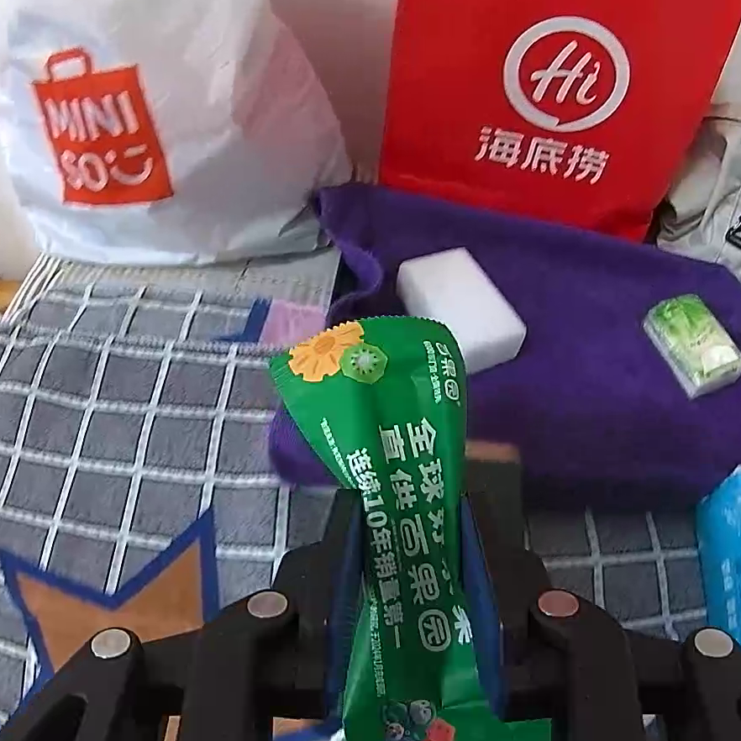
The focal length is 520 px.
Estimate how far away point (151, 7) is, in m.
0.17
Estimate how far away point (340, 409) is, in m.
0.13
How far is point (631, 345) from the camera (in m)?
0.36
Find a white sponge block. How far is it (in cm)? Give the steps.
Pixel: (465, 305)
Edge pixels: (419, 257), (502, 363)
Span in pixels = sqrt((502 - 419)^2 + (363 - 257)^2) = 135 px
Actual span ≈ 8.8 cm
Depth = focal length * actual span / span in pixels = 520 * 8.8 / 135 = 33.9 cm
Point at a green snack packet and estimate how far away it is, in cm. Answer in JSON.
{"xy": [397, 515], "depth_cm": 11.7}
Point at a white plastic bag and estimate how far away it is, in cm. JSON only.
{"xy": [149, 70], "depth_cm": 19.5}
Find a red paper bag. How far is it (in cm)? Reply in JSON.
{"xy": [553, 61], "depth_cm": 27.7}
